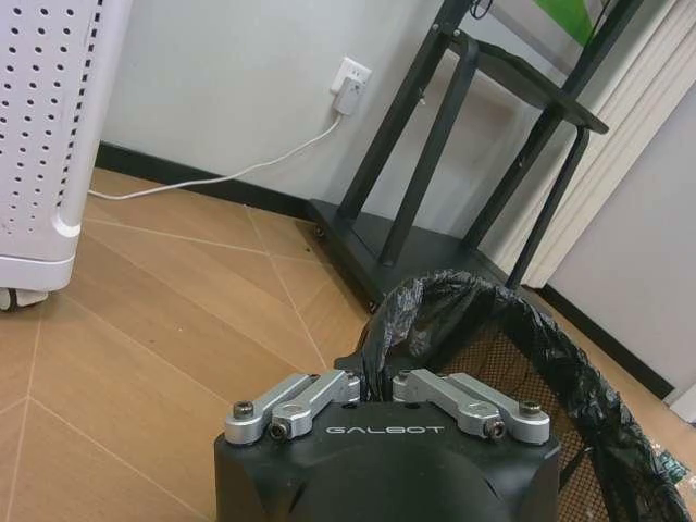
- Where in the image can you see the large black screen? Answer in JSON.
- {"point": null}
- what depth is point (71, 232) at
Give it in cm. Answer in JSON.
- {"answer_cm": 47.6}
- Check whether the camera can see a wall socket. Answer in JSON.
- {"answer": true}
